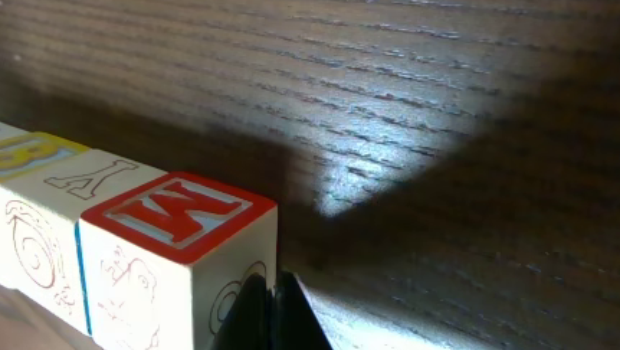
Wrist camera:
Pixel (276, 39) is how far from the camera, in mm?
around 87 millimeters
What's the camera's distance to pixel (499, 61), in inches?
around 2.8 inches
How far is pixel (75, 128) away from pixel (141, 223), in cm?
around 5.4 centimeters
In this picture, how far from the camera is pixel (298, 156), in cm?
around 9.4 centimeters
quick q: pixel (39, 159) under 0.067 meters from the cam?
no
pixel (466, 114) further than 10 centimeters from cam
no
